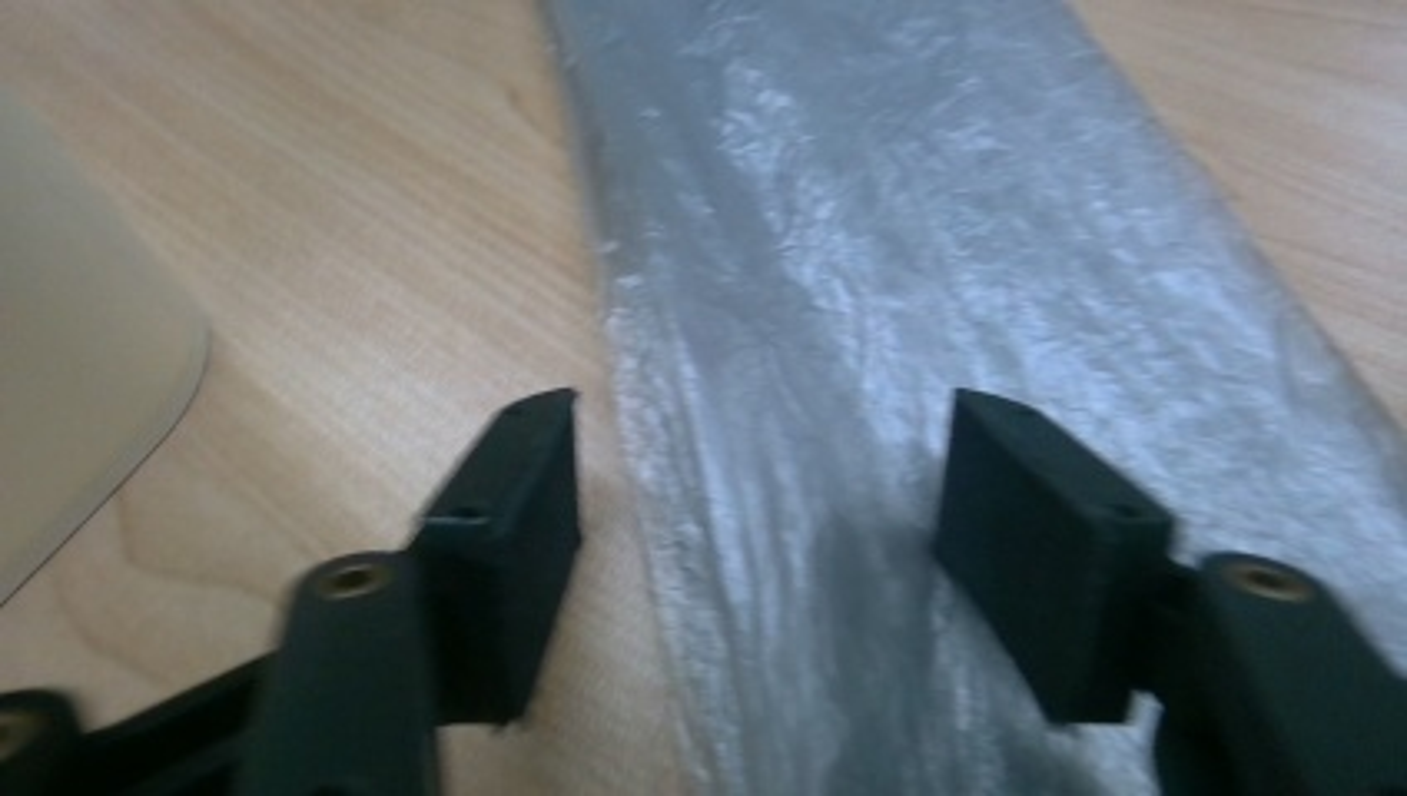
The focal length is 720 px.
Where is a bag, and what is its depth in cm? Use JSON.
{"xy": [930, 250], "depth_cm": 13.4}
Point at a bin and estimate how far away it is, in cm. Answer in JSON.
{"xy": [81, 379], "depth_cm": 10.0}
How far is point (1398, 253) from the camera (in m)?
0.134
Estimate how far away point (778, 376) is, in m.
0.121
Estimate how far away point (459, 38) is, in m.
0.164
